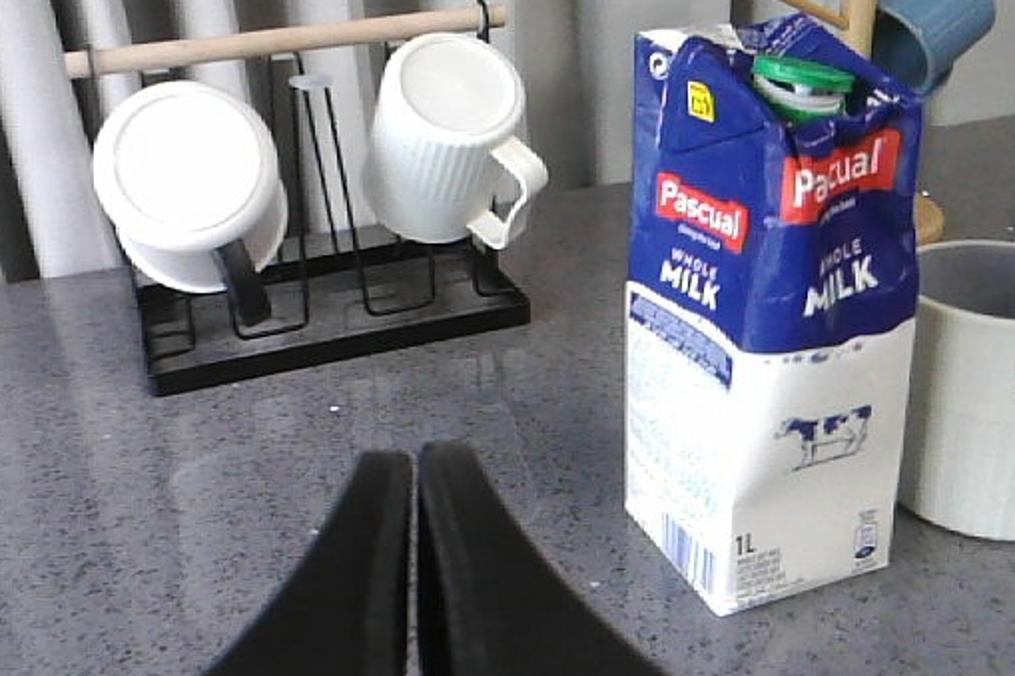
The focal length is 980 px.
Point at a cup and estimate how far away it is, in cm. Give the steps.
Location: (986, 471)
Endpoints: (986, 242), (986, 537)
Size in the image = 537 − 242 = 295 px
Real size ≈ 11.7 cm
Depth = focal length × real size ÷ size in the image = 980 × 11.7 ÷ 295 = 38.9 cm
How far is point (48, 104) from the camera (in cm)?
64.1
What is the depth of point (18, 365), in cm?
56.8
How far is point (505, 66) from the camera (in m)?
0.508
